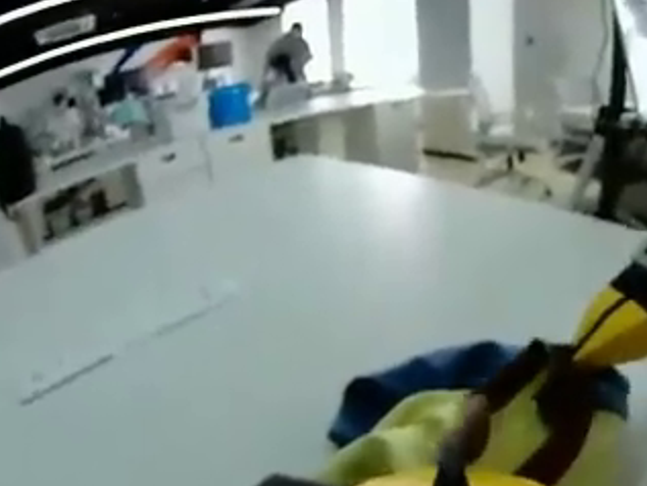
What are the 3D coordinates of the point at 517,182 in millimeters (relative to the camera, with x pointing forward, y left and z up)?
(2796, -1329, 445)

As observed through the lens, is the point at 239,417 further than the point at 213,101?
No

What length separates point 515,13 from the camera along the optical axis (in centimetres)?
398.8

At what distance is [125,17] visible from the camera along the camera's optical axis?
17.497 ft

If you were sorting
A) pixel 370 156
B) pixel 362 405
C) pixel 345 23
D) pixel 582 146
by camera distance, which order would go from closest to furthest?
pixel 362 405 < pixel 582 146 < pixel 370 156 < pixel 345 23

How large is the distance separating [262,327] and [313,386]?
10.9 cm

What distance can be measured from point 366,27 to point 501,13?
198.8 cm

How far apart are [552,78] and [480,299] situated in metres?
4.508

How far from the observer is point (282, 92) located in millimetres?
3557

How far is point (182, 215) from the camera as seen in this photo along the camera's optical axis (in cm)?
83.4

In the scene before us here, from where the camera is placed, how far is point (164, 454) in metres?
0.275

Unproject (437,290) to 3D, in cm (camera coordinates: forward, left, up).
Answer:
(41.6, -11.3, -4.7)

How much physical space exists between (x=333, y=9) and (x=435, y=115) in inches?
125.69

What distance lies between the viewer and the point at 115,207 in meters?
4.314

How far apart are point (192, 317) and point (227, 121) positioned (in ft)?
7.408

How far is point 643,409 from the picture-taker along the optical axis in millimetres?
217

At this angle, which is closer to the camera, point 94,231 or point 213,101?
point 94,231

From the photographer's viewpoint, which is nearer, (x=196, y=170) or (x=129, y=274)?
(x=129, y=274)

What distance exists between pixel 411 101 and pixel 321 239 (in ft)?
8.728

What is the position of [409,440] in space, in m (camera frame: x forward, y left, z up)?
(0.185, -0.037, -0.092)

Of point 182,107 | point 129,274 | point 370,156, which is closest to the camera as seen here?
point 129,274

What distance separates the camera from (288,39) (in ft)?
12.926

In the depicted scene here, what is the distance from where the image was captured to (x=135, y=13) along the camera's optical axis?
5322 millimetres
